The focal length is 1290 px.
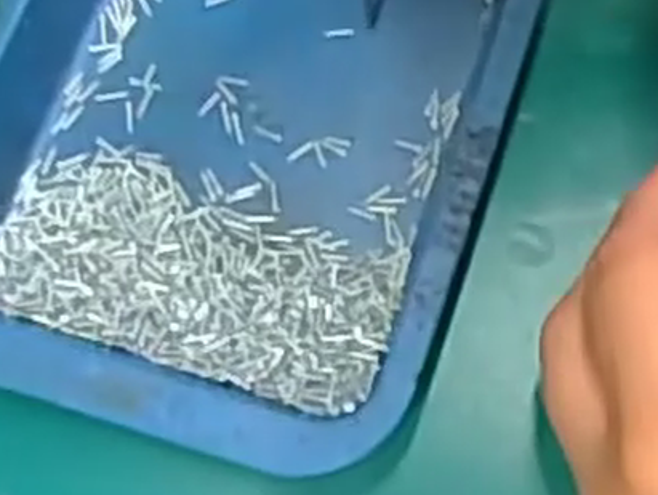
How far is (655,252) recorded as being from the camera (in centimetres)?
23.0

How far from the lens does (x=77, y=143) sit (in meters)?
0.311

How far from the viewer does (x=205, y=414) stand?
0.268 meters

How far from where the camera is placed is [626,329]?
0.221 metres

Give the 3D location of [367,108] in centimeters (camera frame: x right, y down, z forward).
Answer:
(0.9, -3.3, 30.6)

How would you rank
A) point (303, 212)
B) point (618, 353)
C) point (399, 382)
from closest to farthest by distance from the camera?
point (618, 353) → point (399, 382) → point (303, 212)

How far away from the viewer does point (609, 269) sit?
233 mm

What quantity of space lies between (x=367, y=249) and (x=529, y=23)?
2.48 inches

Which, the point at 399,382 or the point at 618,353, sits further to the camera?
the point at 399,382

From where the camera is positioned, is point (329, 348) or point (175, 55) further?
point (175, 55)

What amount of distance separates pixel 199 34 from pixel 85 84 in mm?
30

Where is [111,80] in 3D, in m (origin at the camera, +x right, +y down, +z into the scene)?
(-0.052, -0.040, 0.315)

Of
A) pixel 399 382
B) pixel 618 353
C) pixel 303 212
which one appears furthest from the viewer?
pixel 303 212

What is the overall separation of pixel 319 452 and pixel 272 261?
5.0 centimetres

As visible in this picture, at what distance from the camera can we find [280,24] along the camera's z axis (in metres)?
0.314

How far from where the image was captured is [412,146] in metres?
0.302

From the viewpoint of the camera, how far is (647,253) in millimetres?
230

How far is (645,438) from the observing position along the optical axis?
0.208m

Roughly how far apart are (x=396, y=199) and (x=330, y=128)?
0.95 inches

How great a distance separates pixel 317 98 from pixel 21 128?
0.071 m

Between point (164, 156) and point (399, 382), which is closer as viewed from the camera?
point (399, 382)

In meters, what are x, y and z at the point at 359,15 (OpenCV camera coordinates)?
(0.007, -0.057, 0.313)

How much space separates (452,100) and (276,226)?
51mm
